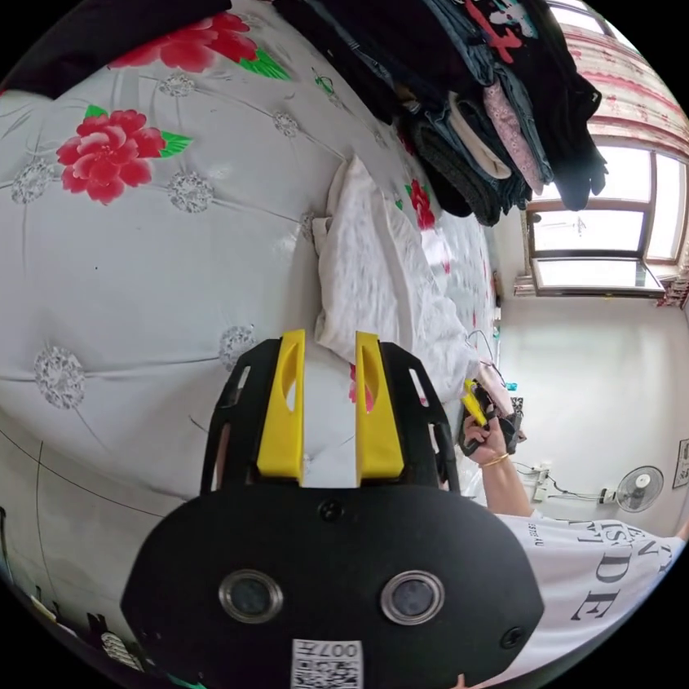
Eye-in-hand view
The camera sees the spot at pixel (206, 376) at a depth of 6in.
Between the spot at pixel (201, 238) and the spot at pixel (253, 461), the more distant from the lens is the spot at pixel (201, 238).
Comparing how far the spot at pixel (338, 435) and the spot at pixel (158, 285) are from the camera, the nearer is the spot at pixel (158, 285).
The distance separating the spot at pixel (206, 376) and the spot at pixel (338, 435) is roughly 6in.
The segment joining the spot at pixel (253, 461) and the spot at pixel (201, 238) has a length of 6in.
